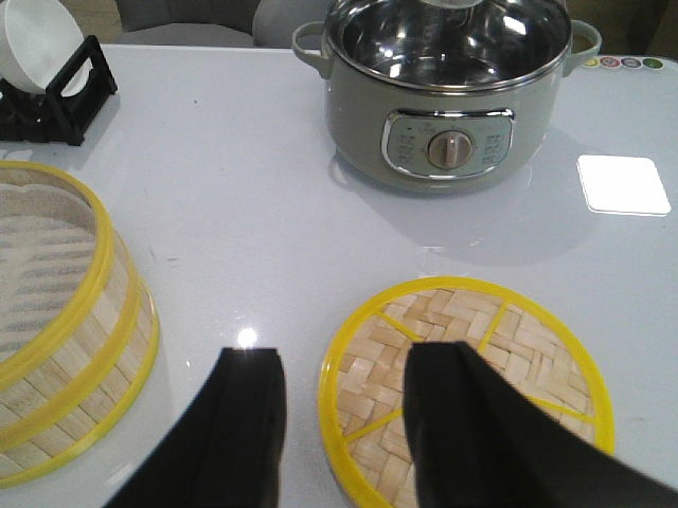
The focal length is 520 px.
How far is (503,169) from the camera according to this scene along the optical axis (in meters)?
0.525

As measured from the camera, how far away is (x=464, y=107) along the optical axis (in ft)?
1.503

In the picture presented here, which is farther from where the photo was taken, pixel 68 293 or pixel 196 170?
pixel 196 170

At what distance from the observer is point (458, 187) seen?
530 mm

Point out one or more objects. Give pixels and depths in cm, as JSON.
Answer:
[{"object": "flat woven lid", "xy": [531, 360], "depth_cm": 40.5}]

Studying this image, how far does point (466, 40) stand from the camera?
53.4 centimetres

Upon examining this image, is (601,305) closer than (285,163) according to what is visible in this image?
Yes

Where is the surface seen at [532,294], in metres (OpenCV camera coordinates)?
(0.181, 0.049, 0.483)

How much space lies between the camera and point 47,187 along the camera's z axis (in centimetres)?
42.5

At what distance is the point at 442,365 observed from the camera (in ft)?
0.343

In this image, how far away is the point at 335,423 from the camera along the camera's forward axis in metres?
0.386

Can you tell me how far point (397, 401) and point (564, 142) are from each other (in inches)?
15.75

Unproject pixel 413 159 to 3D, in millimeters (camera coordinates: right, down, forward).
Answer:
(74, -79, 497)

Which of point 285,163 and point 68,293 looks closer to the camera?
point 68,293

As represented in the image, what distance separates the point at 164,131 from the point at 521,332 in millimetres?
475

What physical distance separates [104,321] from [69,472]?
0.123 m

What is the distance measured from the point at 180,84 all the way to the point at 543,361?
0.573 metres

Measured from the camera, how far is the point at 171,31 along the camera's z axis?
1383 mm
